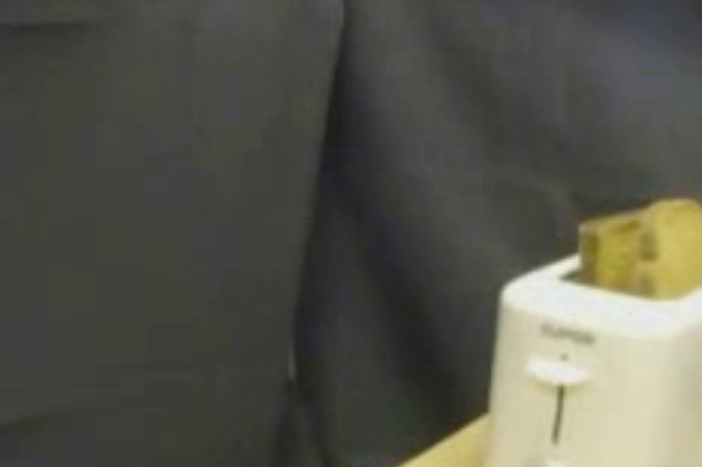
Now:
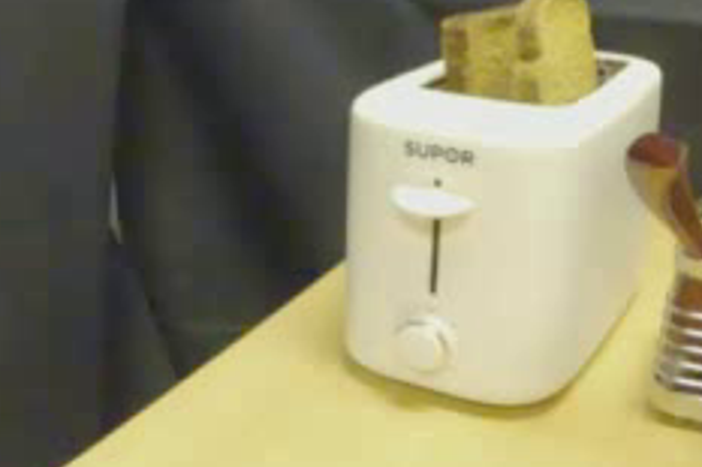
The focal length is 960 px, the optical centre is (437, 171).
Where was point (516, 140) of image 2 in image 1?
[628, 328]
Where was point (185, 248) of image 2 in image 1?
[352, 393]
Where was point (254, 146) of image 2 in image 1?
[421, 310]
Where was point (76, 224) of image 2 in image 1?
[256, 362]
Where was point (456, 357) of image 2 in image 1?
out of view
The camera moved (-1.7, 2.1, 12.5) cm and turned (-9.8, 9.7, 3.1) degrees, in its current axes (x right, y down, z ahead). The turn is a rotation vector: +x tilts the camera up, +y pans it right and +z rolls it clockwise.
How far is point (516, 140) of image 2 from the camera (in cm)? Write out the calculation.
Match in image 1: (628, 328)
Lens distortion: too large to triangulate
Depth by eye ≈ 46.2 cm
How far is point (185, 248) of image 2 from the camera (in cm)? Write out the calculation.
Match in image 1: (352, 393)
Lens distortion: too large to triangulate
Depth by eye ≈ 99.9 cm
